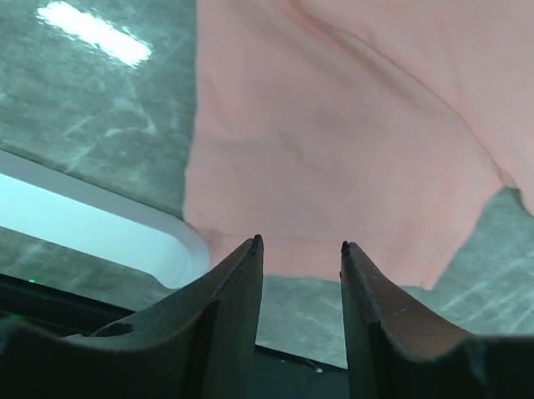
tcp to the pink cloth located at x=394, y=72 along the approach axis, how far
12.2 cm
How far does the pink cloth sit to either side of the jaws?
4.5 cm to the right
